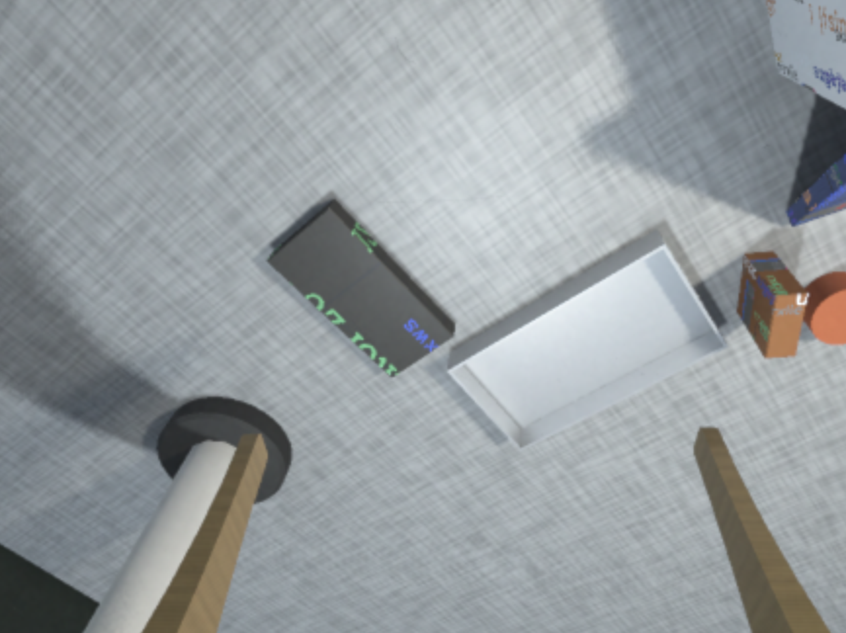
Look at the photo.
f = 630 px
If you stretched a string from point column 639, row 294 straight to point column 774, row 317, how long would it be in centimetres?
7.8
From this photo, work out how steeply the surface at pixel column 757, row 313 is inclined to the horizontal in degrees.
90
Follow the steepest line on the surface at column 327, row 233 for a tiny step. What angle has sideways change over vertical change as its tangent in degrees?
90
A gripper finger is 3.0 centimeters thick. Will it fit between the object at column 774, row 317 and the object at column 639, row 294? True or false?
false
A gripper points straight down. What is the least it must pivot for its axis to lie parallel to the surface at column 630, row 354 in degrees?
90
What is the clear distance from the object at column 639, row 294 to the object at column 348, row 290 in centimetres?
1.4
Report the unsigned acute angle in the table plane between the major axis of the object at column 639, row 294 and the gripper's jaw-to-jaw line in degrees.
36
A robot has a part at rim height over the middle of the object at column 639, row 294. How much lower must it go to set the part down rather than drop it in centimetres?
1.8
